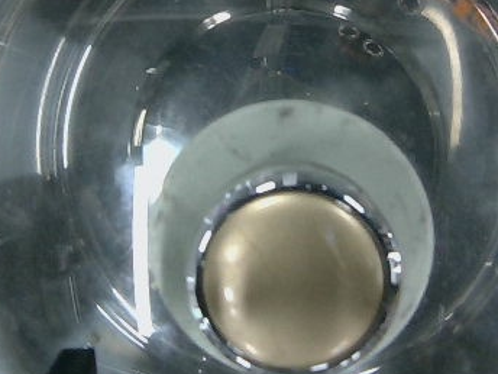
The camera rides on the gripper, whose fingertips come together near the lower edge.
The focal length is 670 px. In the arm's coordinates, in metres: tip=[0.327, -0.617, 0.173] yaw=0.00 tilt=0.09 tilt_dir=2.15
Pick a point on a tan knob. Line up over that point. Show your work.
Tan knob: pixel (296, 281)
Going straight down, the gripper lands at: (297, 357)
Gap right in the picture ≈ 0.000 m
Gap up in the picture ≈ 0.024 m
Picture right, in the arm's axes = (cos(yaw), sin(yaw)) = (cos(0.00), sin(0.00)) = (1.000, 0.000)
Picture up, in the arm's axes = (-sin(yaw), cos(yaw)) = (0.000, 1.000)
Move = gap right × picture right + gap up × picture up = 0.000 × (1.000, 0.000) + 0.024 × (0.000, 1.000) = (0.000, 0.024) m
New position = tip + move = (0.327, -0.617) + (0.000, 0.024) = (0.327, -0.593) m
Distance to move = √(0.000² + 0.024²) = 0.024 m
Lined up before the move (within 0.02 m)? 0.024 ≥ 0.02, so no
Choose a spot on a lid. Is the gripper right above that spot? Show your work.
Lid: pixel (70, 55)
Going straight down, the gripper lands at: (297, 357)
Gap right in the picture ≈ -0.082 m
Gap up in the picture ≈ 0.078 m
Picture right, in the arm's axes = (cos(yaw), sin(yaw)) = (cos(0.00), sin(0.00)) = (1.000, 0.000)
Picture up, in the arm's axes = (-sin(yaw), cos(yaw)) = (0.000, 1.000)
Move = gap right × picture right + gap up × picture up = -0.082 × (1.000, 0.000) + 0.078 × (0.000, 1.000) = (-0.082, 0.078) m
New position = tip + move = (0.327, -0.617) + (-0.082, 0.078) = (0.245, -0.539) m
Distance to move = √((-0.082)² + 0.078²) = 0.113 m
Lined up (within 0.02 m)? 0.113 ≥ 0.02, so no
